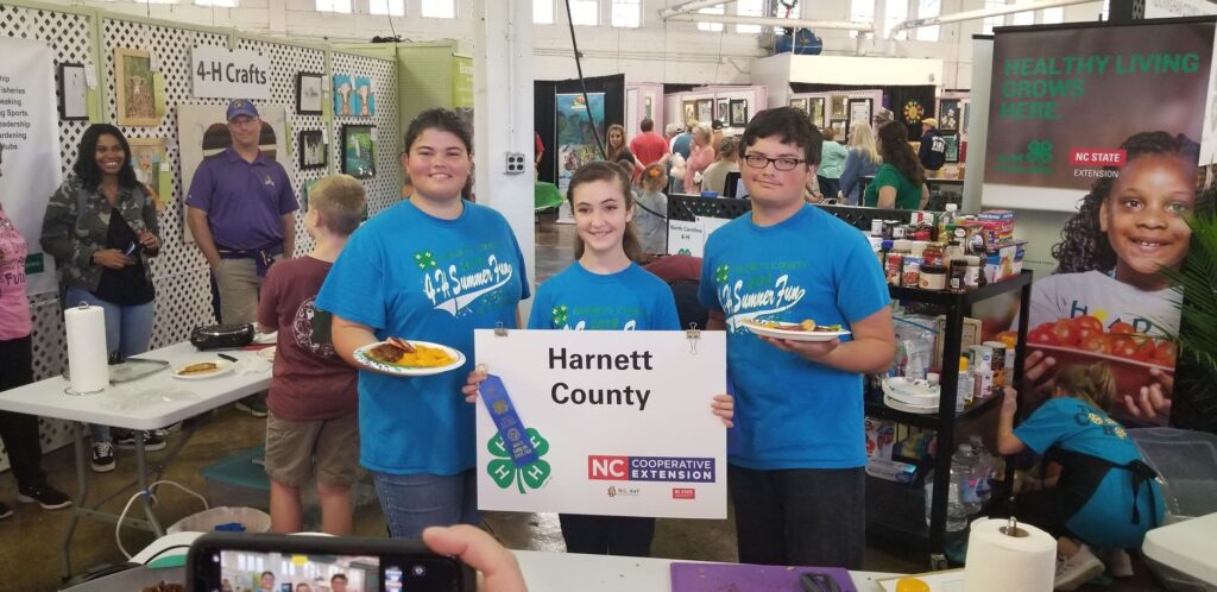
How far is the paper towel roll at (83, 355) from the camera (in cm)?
327.7
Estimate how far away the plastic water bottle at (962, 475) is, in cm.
384.8
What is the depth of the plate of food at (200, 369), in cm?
355.5
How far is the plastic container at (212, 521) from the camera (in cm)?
317.6
